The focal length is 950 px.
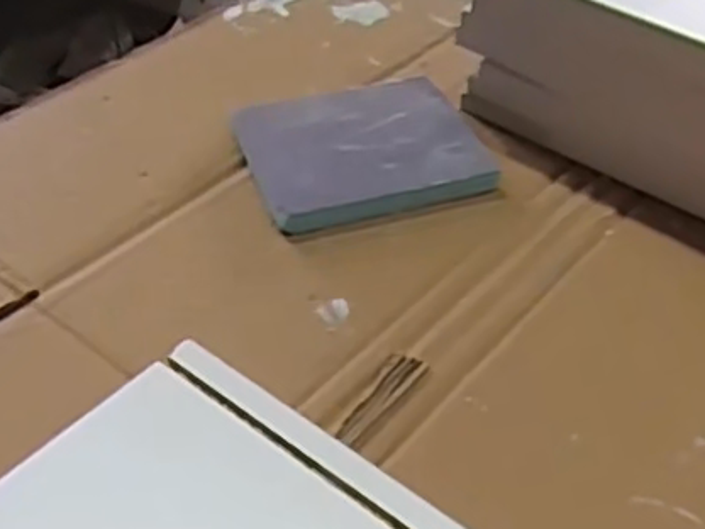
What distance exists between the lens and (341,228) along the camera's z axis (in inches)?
18.75

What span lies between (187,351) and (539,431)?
150mm

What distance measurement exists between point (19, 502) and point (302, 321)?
14.4 cm

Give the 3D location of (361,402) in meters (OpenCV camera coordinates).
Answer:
(0.004, 0.057, 0.393)

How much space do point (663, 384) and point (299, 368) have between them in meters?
0.157

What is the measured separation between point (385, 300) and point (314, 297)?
1.31 inches

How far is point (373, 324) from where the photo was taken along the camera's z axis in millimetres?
429

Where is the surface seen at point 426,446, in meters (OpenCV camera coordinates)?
(0.029, 0.072, 0.375)

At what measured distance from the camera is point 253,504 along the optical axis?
339 mm

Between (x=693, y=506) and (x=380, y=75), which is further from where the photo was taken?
(x=380, y=75)

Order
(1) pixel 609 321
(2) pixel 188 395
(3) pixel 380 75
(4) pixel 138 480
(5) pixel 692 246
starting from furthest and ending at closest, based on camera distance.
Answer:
1. (3) pixel 380 75
2. (5) pixel 692 246
3. (1) pixel 609 321
4. (2) pixel 188 395
5. (4) pixel 138 480

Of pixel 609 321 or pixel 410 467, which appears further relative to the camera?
pixel 609 321

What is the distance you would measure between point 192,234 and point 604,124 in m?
0.221

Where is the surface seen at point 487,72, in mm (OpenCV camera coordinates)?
(76, -108, 532)

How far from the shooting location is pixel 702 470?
14.58 inches

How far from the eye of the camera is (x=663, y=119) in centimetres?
46.6

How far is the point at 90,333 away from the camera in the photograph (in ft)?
1.387

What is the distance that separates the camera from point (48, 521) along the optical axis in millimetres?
331

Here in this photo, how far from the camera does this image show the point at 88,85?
1.872 ft

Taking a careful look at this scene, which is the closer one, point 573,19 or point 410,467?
point 410,467

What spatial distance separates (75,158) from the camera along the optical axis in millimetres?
518

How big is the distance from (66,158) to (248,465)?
0.241 metres

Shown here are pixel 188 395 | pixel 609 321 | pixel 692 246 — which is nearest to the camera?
pixel 188 395
